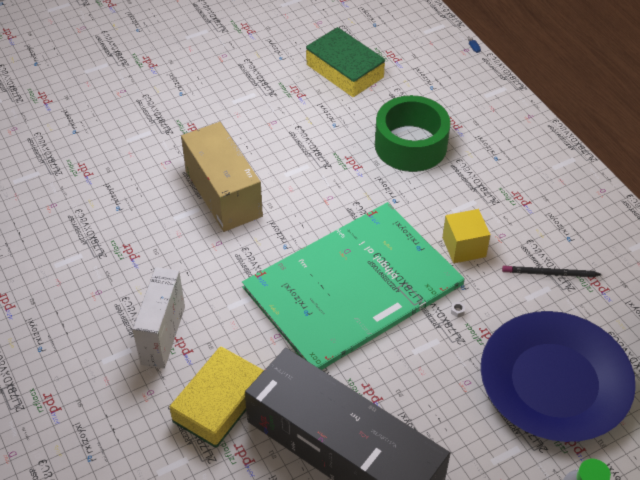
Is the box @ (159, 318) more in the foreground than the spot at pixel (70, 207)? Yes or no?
Yes
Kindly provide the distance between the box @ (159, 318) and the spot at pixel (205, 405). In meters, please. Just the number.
0.11
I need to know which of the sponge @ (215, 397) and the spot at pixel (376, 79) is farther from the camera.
spot at pixel (376, 79)
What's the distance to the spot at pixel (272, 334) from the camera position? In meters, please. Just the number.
1.27
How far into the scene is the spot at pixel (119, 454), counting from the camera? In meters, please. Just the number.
1.17
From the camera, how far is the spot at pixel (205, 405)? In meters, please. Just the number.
1.17
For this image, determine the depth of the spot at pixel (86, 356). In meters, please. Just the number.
1.25
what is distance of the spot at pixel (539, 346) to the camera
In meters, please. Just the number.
1.25
